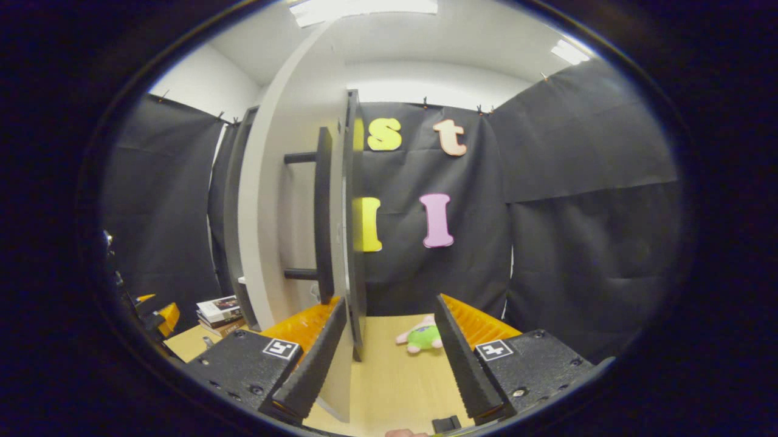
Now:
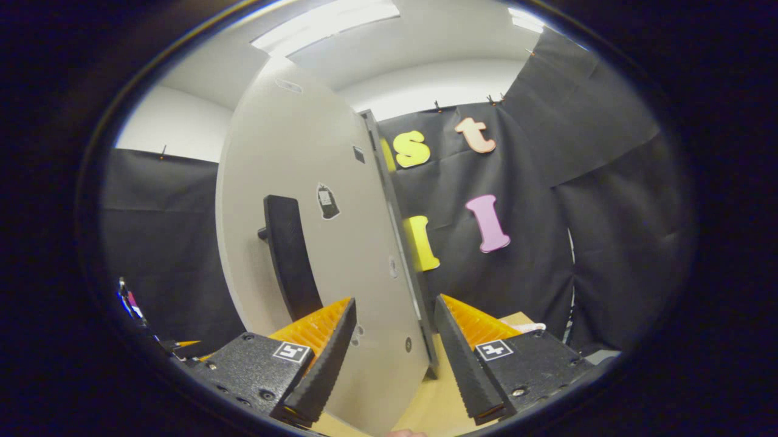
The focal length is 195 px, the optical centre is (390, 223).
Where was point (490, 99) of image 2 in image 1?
[479, 109]
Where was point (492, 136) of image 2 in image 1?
[465, 142]
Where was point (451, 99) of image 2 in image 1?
[440, 99]
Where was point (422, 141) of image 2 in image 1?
[397, 129]
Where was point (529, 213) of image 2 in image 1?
[478, 220]
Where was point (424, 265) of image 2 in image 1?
[366, 246]
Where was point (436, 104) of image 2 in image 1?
[424, 100]
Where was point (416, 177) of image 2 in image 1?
[380, 161]
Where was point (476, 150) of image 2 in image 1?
[446, 151]
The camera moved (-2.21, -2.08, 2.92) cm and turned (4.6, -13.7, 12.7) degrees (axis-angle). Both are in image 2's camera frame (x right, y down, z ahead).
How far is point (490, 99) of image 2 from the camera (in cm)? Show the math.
In image 1: (479, 109)
Lens distortion: too large to triangulate
Depth ≈ 95.5 cm
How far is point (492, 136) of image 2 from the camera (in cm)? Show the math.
In image 1: (465, 142)
Lens distortion: too large to triangulate
Depth ≈ 94.6 cm
